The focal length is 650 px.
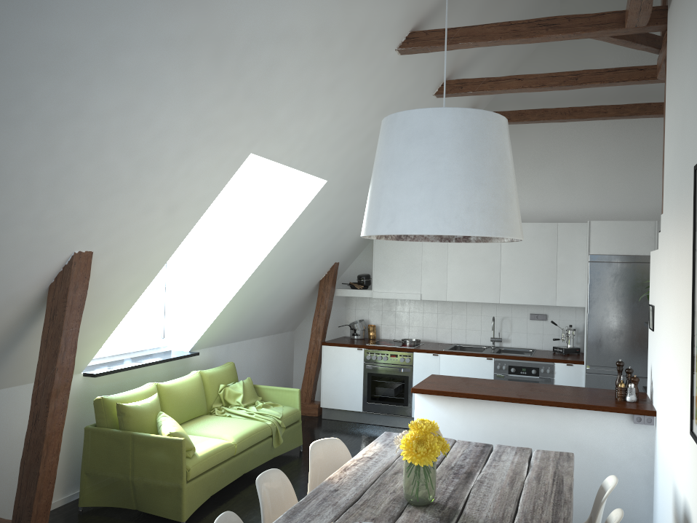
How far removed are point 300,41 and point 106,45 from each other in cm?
139

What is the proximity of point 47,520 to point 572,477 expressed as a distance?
3.11 metres

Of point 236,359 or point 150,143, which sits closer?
point 150,143

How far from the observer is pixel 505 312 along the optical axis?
7.67 meters

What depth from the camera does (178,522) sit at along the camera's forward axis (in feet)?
14.8

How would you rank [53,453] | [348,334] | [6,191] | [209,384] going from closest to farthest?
1. [6,191]
2. [53,453]
3. [209,384]
4. [348,334]

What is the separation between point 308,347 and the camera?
25.7ft

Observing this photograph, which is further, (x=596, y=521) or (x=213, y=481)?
(x=213, y=481)

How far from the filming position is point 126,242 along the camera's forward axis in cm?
410

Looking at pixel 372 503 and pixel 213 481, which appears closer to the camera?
pixel 372 503

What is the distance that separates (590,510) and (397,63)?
361 centimetres

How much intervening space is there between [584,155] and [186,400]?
5.10 metres

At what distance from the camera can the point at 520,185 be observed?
763cm

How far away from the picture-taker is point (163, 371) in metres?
5.89

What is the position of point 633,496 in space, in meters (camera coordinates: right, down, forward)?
(1.94, 1.59, 4.40)

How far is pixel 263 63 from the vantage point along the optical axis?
3819mm

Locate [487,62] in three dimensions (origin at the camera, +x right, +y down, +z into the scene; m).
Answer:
(1.44, -2.06, 6.70)

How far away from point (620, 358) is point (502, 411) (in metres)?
2.43

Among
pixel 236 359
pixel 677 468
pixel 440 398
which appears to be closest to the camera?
pixel 677 468

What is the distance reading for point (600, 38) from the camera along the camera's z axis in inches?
183

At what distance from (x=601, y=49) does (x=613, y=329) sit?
3.20 m

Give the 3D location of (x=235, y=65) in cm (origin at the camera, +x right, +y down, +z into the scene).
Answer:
(-64, -110, 364)

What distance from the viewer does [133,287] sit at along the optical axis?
4572 mm
